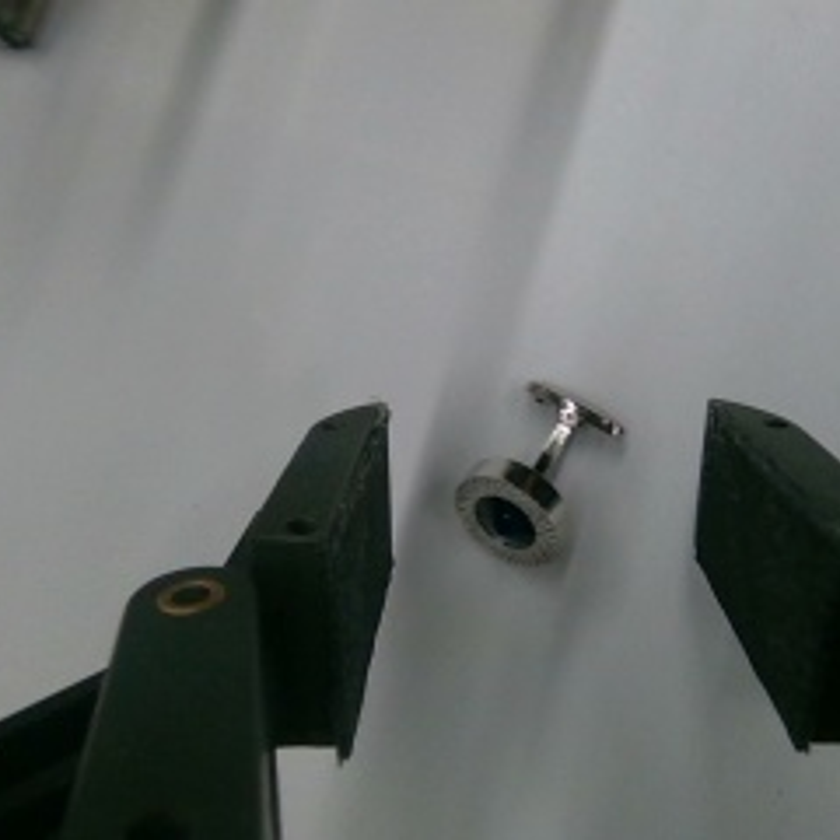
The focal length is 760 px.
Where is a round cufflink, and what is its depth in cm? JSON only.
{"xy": [512, 509], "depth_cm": 12.5}
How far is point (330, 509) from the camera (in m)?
0.07
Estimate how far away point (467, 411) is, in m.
0.13
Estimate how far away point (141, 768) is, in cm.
4.9
